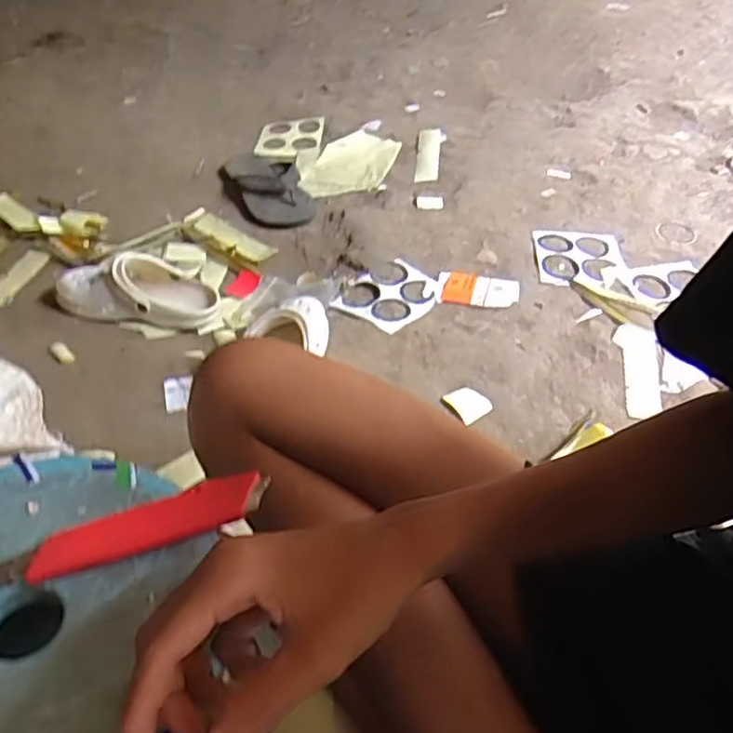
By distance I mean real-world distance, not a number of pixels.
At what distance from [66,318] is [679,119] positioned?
1.242m

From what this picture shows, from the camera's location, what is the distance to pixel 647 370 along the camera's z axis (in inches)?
36.44

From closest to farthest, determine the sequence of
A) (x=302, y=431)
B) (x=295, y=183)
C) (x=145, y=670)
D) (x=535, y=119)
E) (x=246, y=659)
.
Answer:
1. (x=145, y=670)
2. (x=246, y=659)
3. (x=302, y=431)
4. (x=295, y=183)
5. (x=535, y=119)

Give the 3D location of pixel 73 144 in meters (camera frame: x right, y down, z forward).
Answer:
(-0.599, -0.454, 1.447)

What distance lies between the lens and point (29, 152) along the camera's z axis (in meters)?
1.455

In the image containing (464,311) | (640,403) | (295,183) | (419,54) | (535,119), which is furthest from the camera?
(419,54)

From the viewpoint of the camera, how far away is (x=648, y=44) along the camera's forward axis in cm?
172.3

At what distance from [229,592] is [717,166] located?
1312 millimetres

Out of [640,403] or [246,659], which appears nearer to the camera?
[246,659]

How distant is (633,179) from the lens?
1.273 m

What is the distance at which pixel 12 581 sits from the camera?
0.399 m

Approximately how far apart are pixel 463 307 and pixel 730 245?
2.043 feet

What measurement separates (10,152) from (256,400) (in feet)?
4.006

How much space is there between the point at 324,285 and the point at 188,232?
291 millimetres

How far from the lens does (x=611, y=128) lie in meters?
1.391

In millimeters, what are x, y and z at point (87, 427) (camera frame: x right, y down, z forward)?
(-329, 72, 835)

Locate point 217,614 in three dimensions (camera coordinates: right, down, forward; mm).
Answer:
(-64, 107, 304)

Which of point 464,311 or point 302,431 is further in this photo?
point 464,311

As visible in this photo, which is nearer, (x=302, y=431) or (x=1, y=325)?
(x=302, y=431)

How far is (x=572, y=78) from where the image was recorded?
5.346 feet

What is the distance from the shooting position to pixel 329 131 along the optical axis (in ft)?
4.626

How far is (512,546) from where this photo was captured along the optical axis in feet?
1.224

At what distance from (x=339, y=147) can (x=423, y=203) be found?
0.845ft
